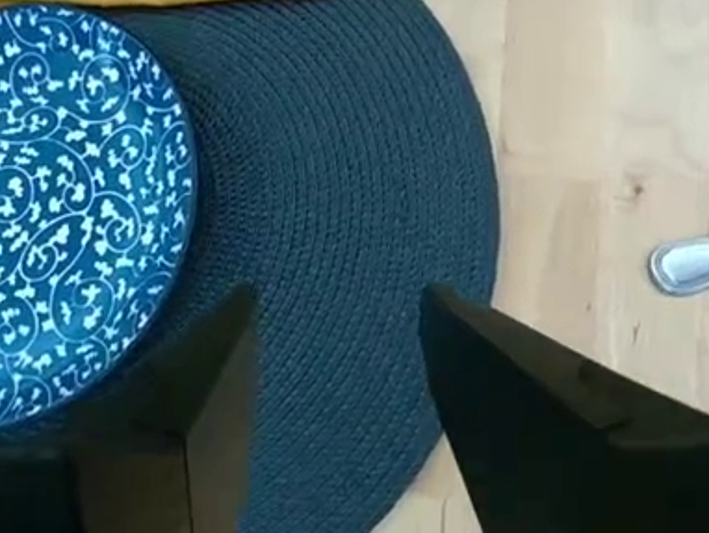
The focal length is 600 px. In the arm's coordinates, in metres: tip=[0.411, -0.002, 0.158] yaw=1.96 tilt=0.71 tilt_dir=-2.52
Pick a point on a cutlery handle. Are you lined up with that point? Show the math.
Cutlery handle: at (695, 264)
Going straight down, the gripper lands at: (380, 361)
Gap right in the picture ~ 0.127 m
Gap up in the picture ~ 0.036 m
Picture right, in the arm's axes = (cos(yaw), sin(yaw)) = (cos(1.96), sin(1.96)) = (-0.379, 0.925)
Picture up, in the arm's axes = (-sin(yaw), cos(yaw)) = (-0.925, -0.379)
Move = gap right * picture right + gap up * picture up = 0.127 * (-0.379, 0.925) + 0.036 * (-0.925, -0.379) = (-0.081, 0.104) m
Goal = tip + move = (0.411, -0.002) + (-0.081, 0.104) = (0.330, 0.102) m
Length of the move = sqrt((-0.081)**2 + 0.104**2) = 0.132 m
Lined up (within 0.02 m)? 0.132 >= 0.02, so no
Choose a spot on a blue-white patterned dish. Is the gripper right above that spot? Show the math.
Blue-white patterned dish: at (2, 207)
Going straight down, the gripper lands at: (380, 361)
Gap right in the picture ~ -0.187 m
Gap up in the picture ~ 0.078 m
Picture right, in the arm's axes = (cos(yaw), sin(yaw)) = (cos(1.96), sin(1.96)) = (-0.379, 0.925)
Picture up, in the arm's axes = (-sin(yaw), cos(yaw)) = (-0.925, -0.379)
Move = gap right * picture right + gap up * picture up = -0.187 * (-0.379, 0.925) + 0.078 * (-0.925, -0.379) = (-0.001, -0.203) m
Goal = tip + move = (0.411, -0.002) + (-0.001, -0.203) = (0.410, -0.205) m
Length of the move = sqrt((-0.001)**2 + (-0.203)**2) = 0.203 m
Lined up (within 0.02 m)? 0.203 >= 0.02, so no
